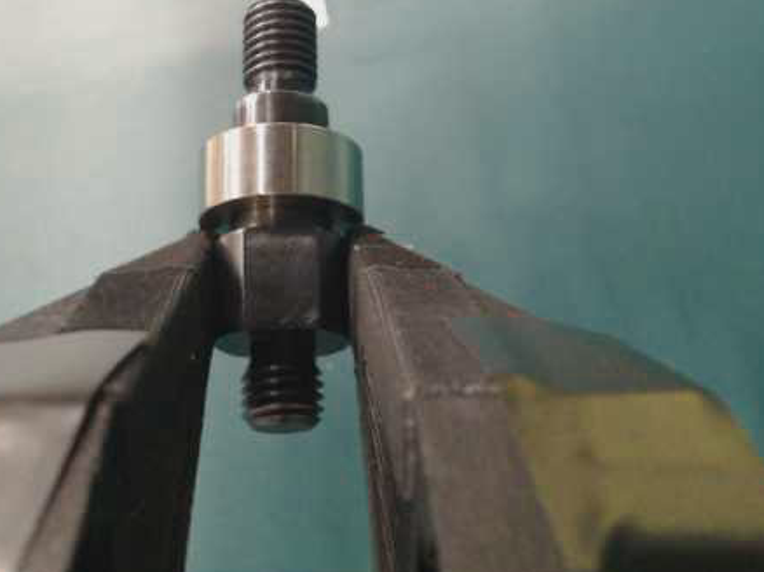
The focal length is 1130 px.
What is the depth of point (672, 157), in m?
0.23
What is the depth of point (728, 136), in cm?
22.7
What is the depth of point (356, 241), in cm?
14.8
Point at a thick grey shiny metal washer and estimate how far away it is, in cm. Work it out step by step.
Pixel: (279, 157)
Edges: (204, 165), (359, 169)
Apparent size = √((359 − 204)² + (169 − 165)²) = 155 px
Physical size ≈ 2.1 cm
Depth = focal length × physical size ÷ apparent size = 1130 × 2.1 ÷ 155 = 15.3 cm
